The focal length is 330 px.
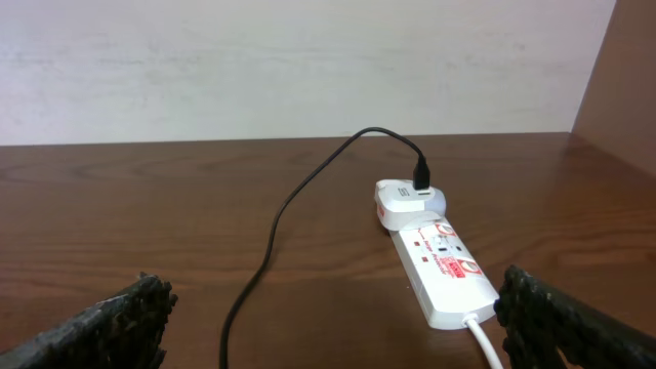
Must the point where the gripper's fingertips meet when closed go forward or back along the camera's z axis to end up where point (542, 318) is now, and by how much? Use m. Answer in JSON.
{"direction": "back", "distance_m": 0.022}

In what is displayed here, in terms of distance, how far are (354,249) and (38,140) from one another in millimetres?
600

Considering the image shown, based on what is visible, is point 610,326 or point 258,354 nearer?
point 610,326

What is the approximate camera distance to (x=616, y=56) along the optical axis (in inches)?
21.97

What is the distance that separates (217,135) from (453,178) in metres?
0.414

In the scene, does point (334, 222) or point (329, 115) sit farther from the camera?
point (329, 115)

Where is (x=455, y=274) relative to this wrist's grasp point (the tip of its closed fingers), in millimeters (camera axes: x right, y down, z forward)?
(116, 46, 199)

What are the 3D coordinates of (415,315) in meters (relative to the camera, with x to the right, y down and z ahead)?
(0.079, 0.115, 0.288)

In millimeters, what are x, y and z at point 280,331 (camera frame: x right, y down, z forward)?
(-37, 123, 274)

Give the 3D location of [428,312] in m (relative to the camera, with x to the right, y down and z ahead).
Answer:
(0.088, 0.109, 0.279)

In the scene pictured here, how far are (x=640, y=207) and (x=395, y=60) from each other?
405mm

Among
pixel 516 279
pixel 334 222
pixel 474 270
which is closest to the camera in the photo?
pixel 516 279

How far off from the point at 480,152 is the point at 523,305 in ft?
1.790

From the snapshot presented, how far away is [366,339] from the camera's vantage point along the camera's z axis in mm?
268

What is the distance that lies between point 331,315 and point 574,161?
50.5cm

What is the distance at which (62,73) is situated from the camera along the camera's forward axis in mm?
530

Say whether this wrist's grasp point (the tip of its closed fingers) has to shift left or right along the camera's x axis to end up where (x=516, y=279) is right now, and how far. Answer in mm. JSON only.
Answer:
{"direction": "right", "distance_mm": 49}

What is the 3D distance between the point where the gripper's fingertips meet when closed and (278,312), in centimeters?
21.4

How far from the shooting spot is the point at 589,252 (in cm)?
35.7

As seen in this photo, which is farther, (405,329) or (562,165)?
(562,165)

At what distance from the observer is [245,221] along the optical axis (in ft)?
1.318

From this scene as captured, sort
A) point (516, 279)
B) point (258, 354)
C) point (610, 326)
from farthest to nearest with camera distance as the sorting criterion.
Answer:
point (258, 354), point (516, 279), point (610, 326)

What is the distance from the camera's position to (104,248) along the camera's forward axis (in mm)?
359

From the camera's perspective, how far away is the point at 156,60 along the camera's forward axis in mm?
536

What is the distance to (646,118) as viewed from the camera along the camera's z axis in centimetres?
51.7

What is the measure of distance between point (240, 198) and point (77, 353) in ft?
1.265

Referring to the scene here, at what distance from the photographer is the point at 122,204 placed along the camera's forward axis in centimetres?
43.0
